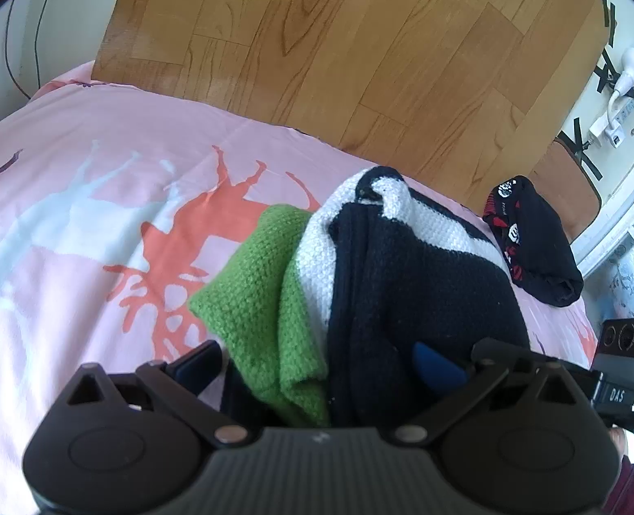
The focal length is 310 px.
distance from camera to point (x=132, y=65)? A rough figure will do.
315 millimeters
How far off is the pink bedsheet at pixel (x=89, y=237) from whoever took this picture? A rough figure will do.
154 millimeters
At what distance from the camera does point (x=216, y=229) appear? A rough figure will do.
208 millimeters
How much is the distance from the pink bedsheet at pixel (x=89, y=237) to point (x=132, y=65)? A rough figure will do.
334 millimeters
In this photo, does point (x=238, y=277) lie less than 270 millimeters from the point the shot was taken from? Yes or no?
yes
